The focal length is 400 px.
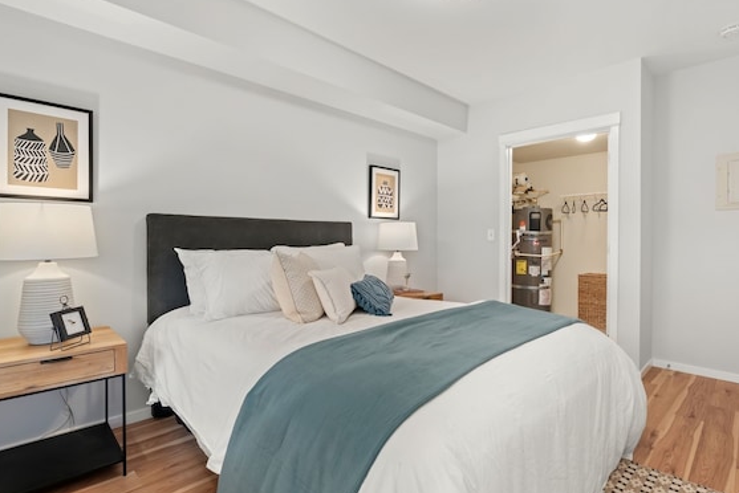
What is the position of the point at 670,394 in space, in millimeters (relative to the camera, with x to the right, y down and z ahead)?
(2233, 1096, 2963)

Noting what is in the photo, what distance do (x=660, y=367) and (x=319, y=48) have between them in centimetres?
391

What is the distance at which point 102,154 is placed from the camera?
2356mm

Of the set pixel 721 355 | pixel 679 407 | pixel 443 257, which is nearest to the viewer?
pixel 679 407

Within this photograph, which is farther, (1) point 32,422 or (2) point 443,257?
(2) point 443,257

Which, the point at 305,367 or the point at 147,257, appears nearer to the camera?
the point at 305,367

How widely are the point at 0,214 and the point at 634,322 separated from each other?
4.12m

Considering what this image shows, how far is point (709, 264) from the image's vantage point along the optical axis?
131 inches

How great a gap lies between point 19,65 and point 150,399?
6.36 ft

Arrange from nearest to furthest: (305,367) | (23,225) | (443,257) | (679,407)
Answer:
(305,367) < (23,225) < (679,407) < (443,257)

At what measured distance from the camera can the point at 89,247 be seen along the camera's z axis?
202 cm

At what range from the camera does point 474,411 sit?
1.19 metres

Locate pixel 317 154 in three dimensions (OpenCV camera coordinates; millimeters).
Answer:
(-448, -802, 3509)

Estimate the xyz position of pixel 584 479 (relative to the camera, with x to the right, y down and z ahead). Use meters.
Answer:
(0.82, 0.89, 1.53)

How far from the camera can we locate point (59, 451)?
204 centimetres

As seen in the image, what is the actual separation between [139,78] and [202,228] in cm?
98

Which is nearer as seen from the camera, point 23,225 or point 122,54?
point 23,225

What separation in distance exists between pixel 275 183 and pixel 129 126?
41.5 inches

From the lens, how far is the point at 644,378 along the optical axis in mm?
3297

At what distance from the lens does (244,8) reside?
2.44 meters

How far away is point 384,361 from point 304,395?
0.31m

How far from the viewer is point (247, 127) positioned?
3019 millimetres

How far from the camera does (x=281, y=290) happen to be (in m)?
2.27
